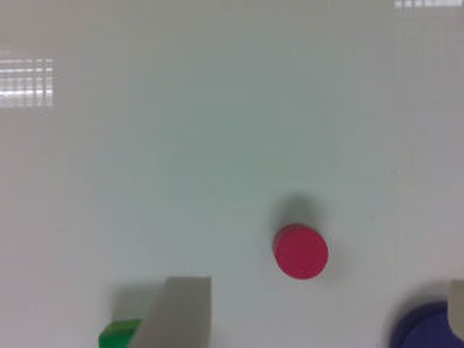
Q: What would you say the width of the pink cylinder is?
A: 3.5 cm.
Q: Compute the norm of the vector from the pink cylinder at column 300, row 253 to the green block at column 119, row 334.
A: 13.2 cm.
